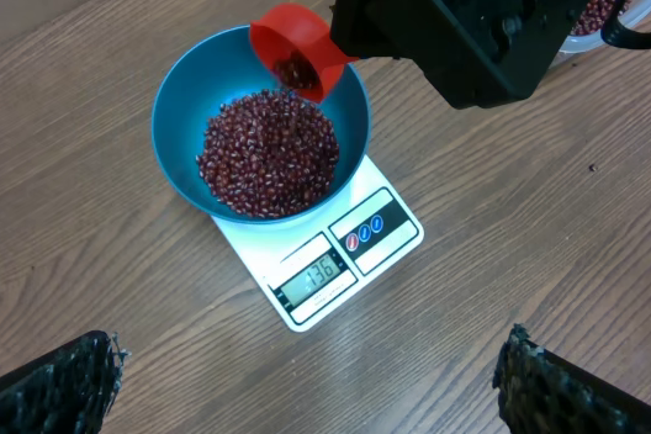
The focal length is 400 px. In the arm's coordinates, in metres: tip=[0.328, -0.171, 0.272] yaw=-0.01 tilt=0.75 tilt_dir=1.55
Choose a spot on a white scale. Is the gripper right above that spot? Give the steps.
White scale: pixel (339, 268)
Spot straight below the gripper: (305, 339)
Gap right in the picture ≈ 0.029 m
Gap up in the picture ≈ 0.062 m
Picture right, in the arm's axes = (cos(yaw), sin(yaw)) = (cos(-0.01), sin(-0.01)) = (1.000, -0.010)
Picture up, in the arm's axes = (-sin(yaw), cos(yaw)) = (0.010, 1.000)
Move = gap right · picture right + gap up · picture up = 0.029 · (1.000, -0.010) + 0.062 · (0.010, 1.000) = (0.030, 0.062) m
New position = tip + move = (0.328, -0.171) + (0.030, 0.062) = (0.358, -0.109) m
Length of the move = √(0.030² + 0.062²) = 0.069 m
Lined up (within 0.02 m)? 0.069 ≥ 0.02, so no
